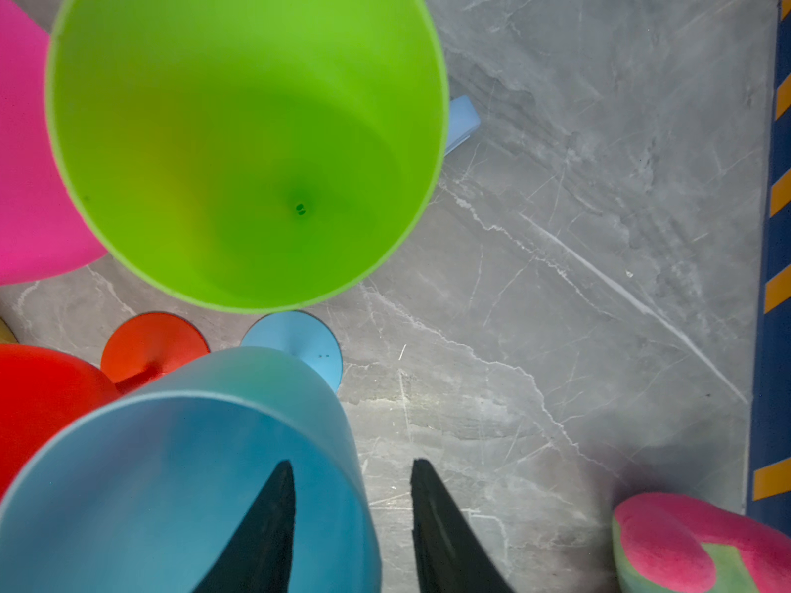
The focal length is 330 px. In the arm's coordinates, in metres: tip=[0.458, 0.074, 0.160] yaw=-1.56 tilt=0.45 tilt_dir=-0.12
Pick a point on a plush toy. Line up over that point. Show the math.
Plush toy: at (691, 549)
Spot straight below the gripper: (345, 362)
Gap right in the image ≈ 0.196 m
Gap up in the image ≈ -0.087 m
Image right, in the arm's axes = (cos(yaw), sin(yaw)) = (cos(-1.56), sin(-1.56)) = (0.011, -1.000)
Image up, in the arm's axes = (-sin(yaw), cos(yaw)) = (1.000, 0.011)
Move = gap right × image right + gap up × image up = 0.196 × (0.011, -1.000) + (-0.087) × (1.000, 0.011) = (-0.085, -0.197) m
Target = tip + move = (0.458, 0.074) + (-0.085, -0.197) = (0.373, -0.123) m
Length of the move = √((-0.085)² + (-0.197)²) = 0.215 m
Lined up before moving (within 0.02 m)? 0.215 ≥ 0.02, so no
